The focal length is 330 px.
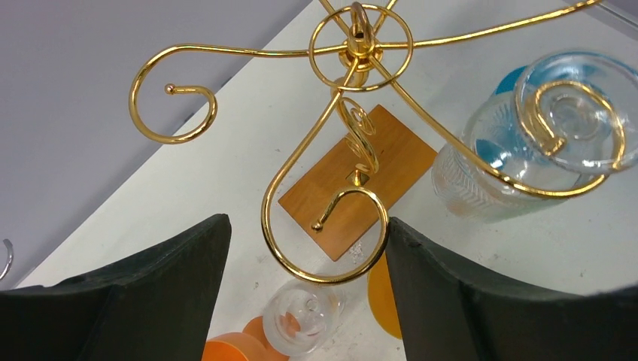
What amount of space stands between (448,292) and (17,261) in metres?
0.659

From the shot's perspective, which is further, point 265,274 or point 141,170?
point 141,170

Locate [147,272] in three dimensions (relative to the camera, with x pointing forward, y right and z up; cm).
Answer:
(8.0, -4.2, -2.2)

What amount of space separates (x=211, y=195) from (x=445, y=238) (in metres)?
0.356

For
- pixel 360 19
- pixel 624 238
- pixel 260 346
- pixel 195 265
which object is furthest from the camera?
pixel 624 238

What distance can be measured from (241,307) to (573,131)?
0.443 metres

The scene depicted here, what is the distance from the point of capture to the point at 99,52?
1.238 ft

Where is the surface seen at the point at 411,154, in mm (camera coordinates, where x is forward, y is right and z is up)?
(467, 135, 43)

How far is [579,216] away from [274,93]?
48.1 centimetres

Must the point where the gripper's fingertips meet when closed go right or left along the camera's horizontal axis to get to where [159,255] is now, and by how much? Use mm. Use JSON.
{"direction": "left", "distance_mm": 40}

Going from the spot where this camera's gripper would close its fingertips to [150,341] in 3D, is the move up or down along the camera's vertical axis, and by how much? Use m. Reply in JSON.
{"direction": "down", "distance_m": 0.022}

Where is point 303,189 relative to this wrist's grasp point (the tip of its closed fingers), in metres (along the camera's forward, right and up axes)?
(0.326, -0.015, 0.010)

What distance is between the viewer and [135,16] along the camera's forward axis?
1.244ft

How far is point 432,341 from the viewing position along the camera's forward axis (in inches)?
3.33

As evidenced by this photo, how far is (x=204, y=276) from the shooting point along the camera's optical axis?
11.6 cm

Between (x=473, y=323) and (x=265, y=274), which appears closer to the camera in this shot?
(x=473, y=323)

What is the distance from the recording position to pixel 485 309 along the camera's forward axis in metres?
0.058

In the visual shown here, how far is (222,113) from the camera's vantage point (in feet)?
1.788

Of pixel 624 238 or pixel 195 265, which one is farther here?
pixel 624 238

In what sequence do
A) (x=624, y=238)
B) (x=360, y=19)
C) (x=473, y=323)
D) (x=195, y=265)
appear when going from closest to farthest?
(x=473, y=323)
(x=195, y=265)
(x=360, y=19)
(x=624, y=238)

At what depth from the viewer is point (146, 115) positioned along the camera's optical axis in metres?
0.496

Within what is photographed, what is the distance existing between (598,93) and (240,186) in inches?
17.51

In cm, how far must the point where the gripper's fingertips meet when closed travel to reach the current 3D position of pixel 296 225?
33.8

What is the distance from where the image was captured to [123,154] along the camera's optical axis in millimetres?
512

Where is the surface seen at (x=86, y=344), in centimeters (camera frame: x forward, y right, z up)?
(6.0, -4.3, -3.0)

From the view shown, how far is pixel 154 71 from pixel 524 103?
46.4cm

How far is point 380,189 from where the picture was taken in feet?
1.513
